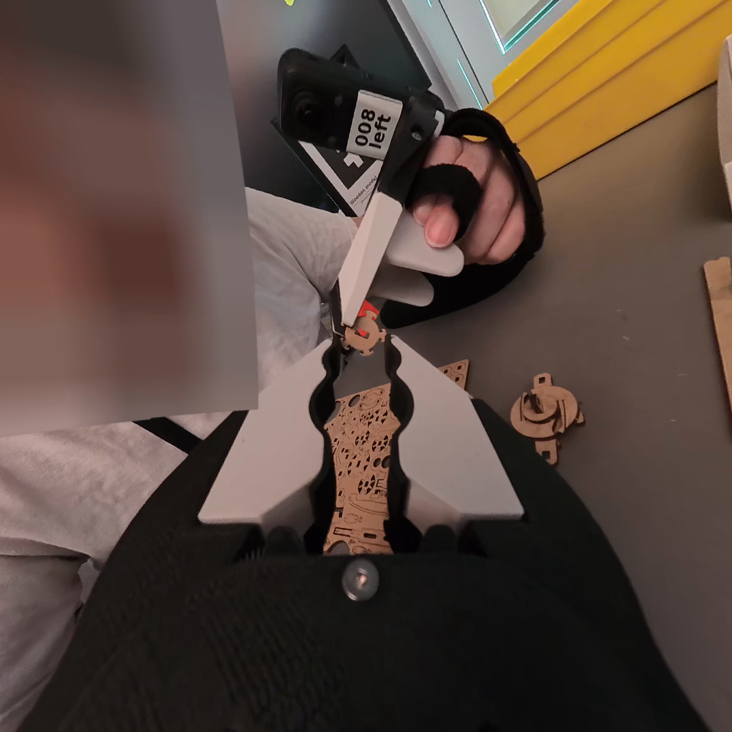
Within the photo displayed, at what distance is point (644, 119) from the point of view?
0.287 meters

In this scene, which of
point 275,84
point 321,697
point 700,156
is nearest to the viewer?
point 321,697

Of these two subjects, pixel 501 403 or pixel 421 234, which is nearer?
pixel 421 234

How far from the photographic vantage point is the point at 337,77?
186 millimetres

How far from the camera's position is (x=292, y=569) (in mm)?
52

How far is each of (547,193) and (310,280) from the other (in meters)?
0.286

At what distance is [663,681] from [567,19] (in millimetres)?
625

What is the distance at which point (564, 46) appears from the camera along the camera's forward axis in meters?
0.270

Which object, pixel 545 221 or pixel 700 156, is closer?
pixel 700 156

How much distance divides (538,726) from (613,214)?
0.303 meters

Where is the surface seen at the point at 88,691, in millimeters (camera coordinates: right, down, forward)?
(-36, 42, 40)

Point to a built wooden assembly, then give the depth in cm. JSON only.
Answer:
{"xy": [546, 414], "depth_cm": 14.7}

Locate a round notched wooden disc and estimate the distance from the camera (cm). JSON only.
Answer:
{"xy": [363, 336], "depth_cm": 15.2}

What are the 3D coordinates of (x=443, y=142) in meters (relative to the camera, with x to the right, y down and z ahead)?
(0.045, -0.128, 0.176)

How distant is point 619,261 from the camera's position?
0.200 m

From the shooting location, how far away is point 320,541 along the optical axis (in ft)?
0.690

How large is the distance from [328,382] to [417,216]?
4.39 inches

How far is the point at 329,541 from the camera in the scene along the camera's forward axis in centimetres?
20.8

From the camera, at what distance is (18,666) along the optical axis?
186 mm
